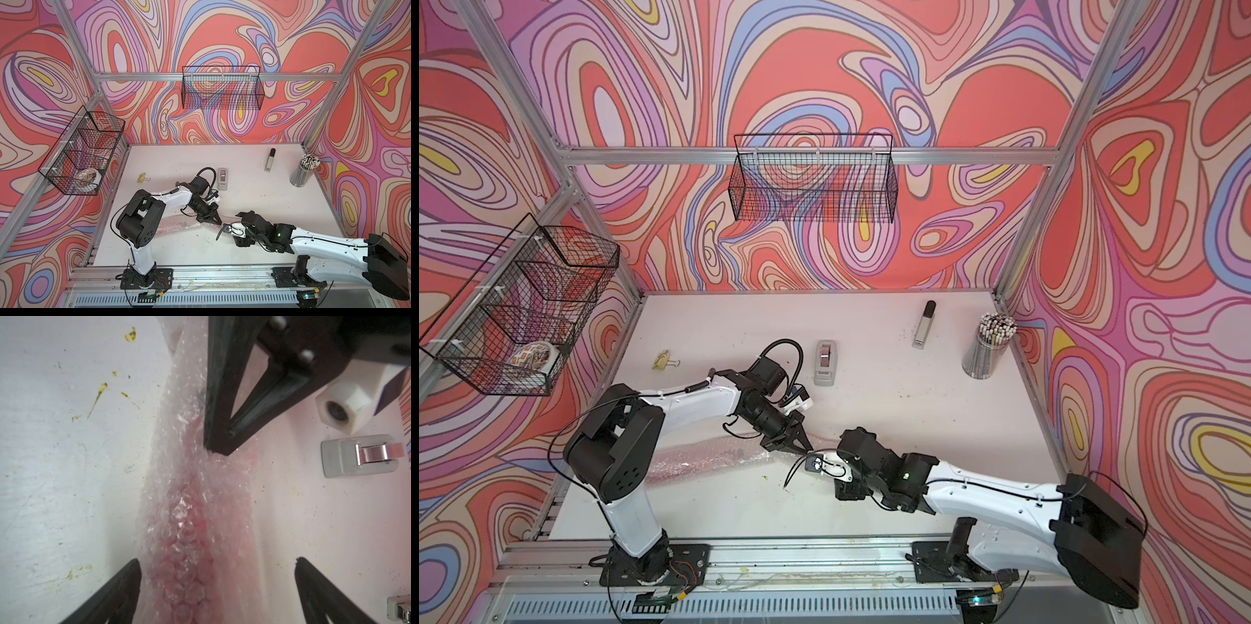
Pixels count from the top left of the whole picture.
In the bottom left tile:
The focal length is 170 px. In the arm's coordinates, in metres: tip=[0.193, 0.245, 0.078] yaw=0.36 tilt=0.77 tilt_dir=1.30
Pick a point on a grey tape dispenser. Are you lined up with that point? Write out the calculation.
Grey tape dispenser: pixel (361, 456)
Going straight down, the gripper lands at: (184, 540)
Gap right in the image ≈ 0.229 m
Gap up in the image ≈ 0.087 m
Image right, in the arm's axes = (cos(yaw), sin(yaw)) = (cos(0.36), sin(0.36)) = (0.936, 0.352)
Image up, in the arm's axes = (-sin(yaw), cos(yaw)) = (-0.352, 0.936)
Move = gap right × image right + gap up × image up = 0.229 × (0.936, 0.352) + 0.087 × (-0.352, 0.936) = (0.184, 0.162) m
Target = tip + move = (0.193, 0.245) + (0.184, 0.162) = (0.377, 0.407) m
Length of the move = √(0.184² + 0.162²) = 0.245 m
Lined up (within 0.02 m)? 0.245 ≥ 0.02, so no
